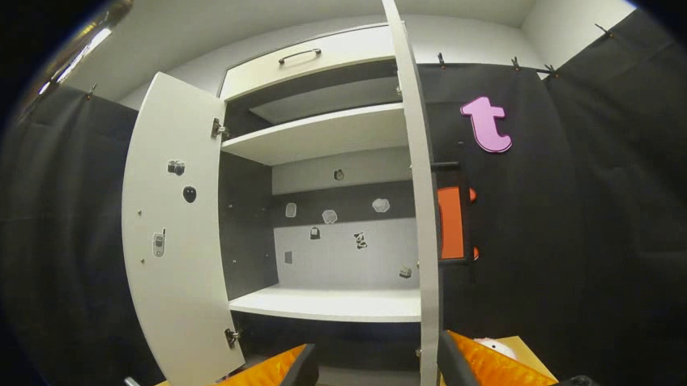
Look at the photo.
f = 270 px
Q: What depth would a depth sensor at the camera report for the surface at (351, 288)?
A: The depth is 715 millimeters.
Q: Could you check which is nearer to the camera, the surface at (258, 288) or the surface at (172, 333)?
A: That would be the surface at (172, 333).
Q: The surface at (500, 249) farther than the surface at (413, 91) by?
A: Around 571 millimeters, I think.
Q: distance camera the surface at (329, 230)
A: It's 827 millimeters away.
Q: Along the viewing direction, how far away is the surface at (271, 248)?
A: Depth: 846 millimeters.
